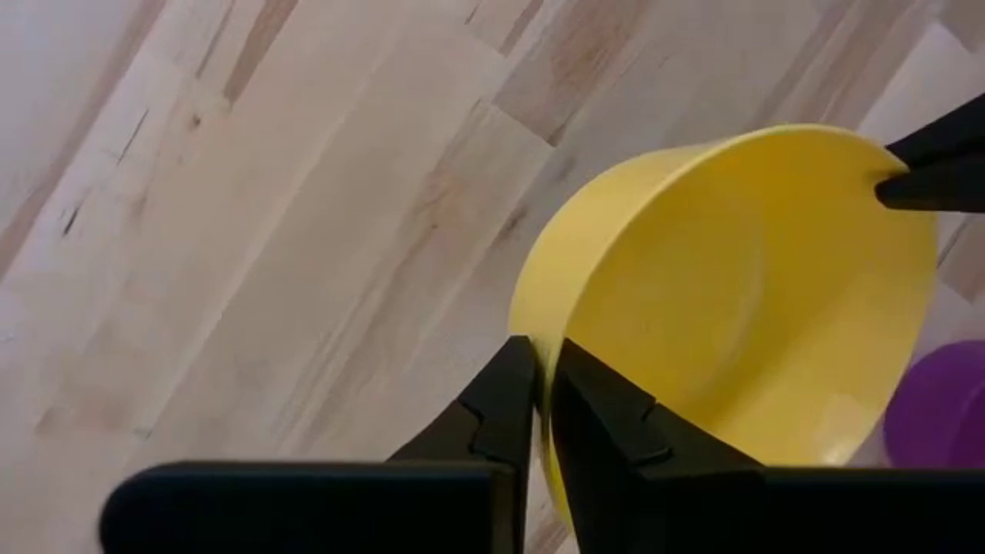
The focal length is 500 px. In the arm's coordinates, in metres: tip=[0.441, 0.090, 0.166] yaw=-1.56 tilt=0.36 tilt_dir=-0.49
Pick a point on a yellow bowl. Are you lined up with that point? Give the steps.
Yellow bowl: at (727, 270)
Spot straight below the gripper: (465, 310)
Offset right in the picture ≈ 0.067 m
Offset up in the picture ≈ 0.021 m
Picture right, in the arm's axes = (cos(yaw), sin(yaw)) = (cos(-1.56), sin(-1.56)) = (0.011, -1.000)
Picture up, in the arm's axes = (-sin(yaw), cos(yaw)) = (1.000, 0.011)
Move = offset right × picture right + offset up × picture up = 0.067 × (0.011, -1.000) + 0.021 × (1.000, 0.011) = (0.022, -0.067) m
Target = tip + move = (0.441, 0.090) + (0.022, -0.067) = (0.463, 0.023) m
Length of the move = √(0.022² + (-0.067)²) = 0.071 m
Lined up (within 0.02 m)? 0.071 ≥ 0.02, so no
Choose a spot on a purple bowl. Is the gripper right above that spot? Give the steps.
Purple bowl: at (934, 413)
Spot straight below the gripper: (465, 310)
Offset right in the picture ≈ 0.254 m
Offset up in the picture ≈ -0.059 m
Picture right, in the arm's axes = (cos(yaw), sin(yaw)) = (cos(-1.56), sin(-1.56)) = (0.011, -1.000)
Picture up, in the arm's axes = (-sin(yaw), cos(yaw)) = (1.000, 0.011)
Move = offset right × picture right + offset up × picture up = 0.254 × (0.011, -1.000) + (-0.059) × (1.000, 0.011) = (-0.056, -0.255) m
Target = tip + move = (0.441, 0.090) + (-0.056, -0.255) = (0.385, -0.165) m
Length of the move = √((-0.056)² + (-0.255)²) = 0.261 m
Lined up (within 0.02 m)? 0.261 ≥ 0.02, so no
